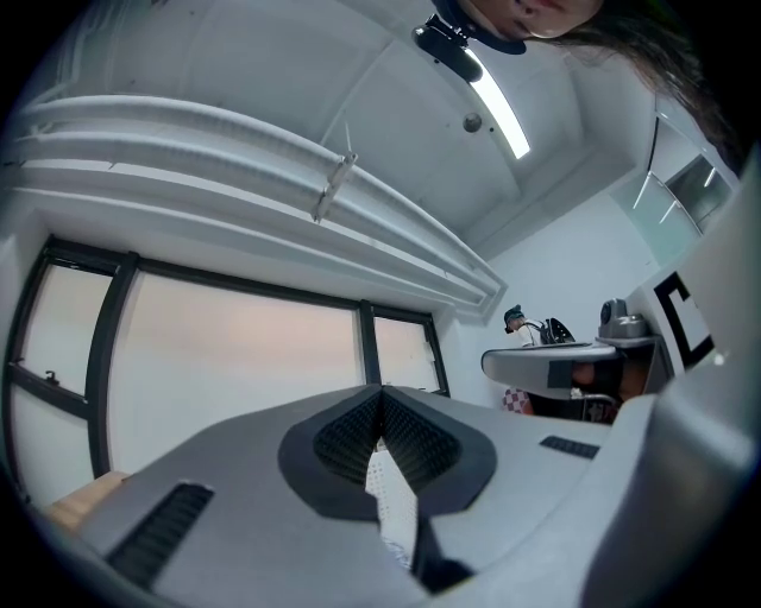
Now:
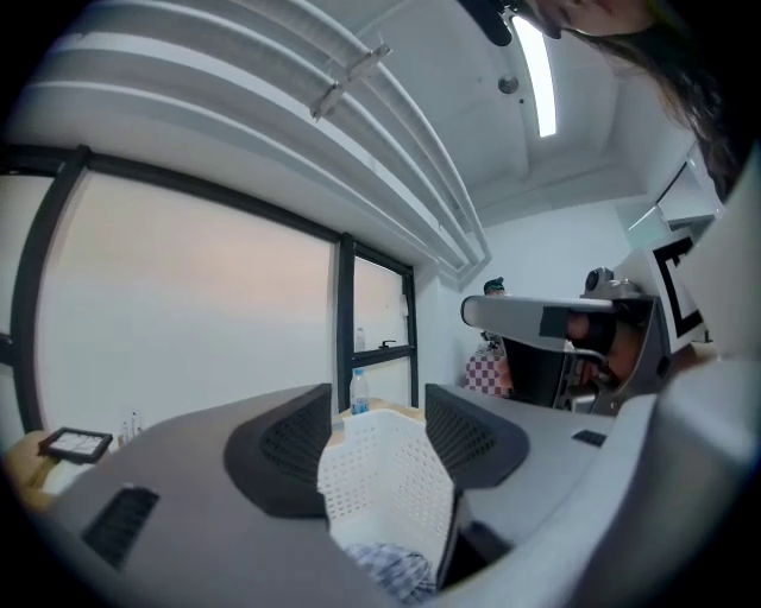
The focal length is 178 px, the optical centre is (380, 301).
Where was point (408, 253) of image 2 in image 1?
[423, 304]
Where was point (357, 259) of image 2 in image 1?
[376, 319]
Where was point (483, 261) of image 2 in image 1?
[500, 290]
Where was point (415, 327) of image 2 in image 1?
[444, 370]
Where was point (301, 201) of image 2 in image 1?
[320, 284]
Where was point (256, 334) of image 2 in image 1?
[297, 397]
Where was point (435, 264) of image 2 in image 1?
[452, 307]
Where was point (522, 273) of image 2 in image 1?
[538, 294]
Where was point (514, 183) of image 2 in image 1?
[510, 206]
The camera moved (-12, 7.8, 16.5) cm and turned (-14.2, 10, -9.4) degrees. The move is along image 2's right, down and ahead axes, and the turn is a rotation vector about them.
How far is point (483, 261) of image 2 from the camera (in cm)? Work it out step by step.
Match in image 1: (500, 290)
Lens distortion: too large to triangulate
Depth: about 237.3 cm
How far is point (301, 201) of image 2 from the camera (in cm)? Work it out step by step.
Match in image 1: (320, 284)
Lens distortion: too large to triangulate
Depth: about 87.2 cm
